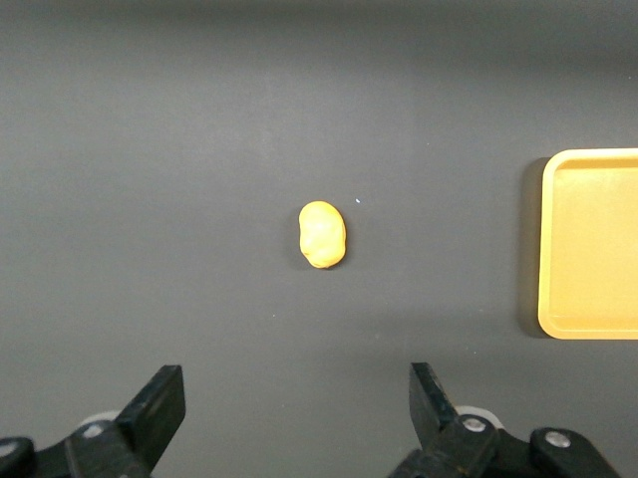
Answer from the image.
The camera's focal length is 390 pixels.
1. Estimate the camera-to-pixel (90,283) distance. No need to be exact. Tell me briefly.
In camera coordinates, pixel (90,283) has a depth of 61 centimetres.
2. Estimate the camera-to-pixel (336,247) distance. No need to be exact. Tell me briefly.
In camera coordinates, pixel (336,247) has a depth of 54 centimetres.
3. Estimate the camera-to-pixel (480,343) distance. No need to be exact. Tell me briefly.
In camera coordinates, pixel (480,343) has a depth of 58 centimetres.
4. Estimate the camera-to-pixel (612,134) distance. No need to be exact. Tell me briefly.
In camera coordinates, pixel (612,134) has a depth of 54 centimetres.
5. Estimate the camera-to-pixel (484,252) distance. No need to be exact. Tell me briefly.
In camera coordinates, pixel (484,252) has a depth of 57 centimetres.
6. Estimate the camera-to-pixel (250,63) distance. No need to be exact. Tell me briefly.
In camera coordinates, pixel (250,63) has a depth of 56 centimetres.
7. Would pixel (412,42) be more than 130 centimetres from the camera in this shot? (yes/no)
no
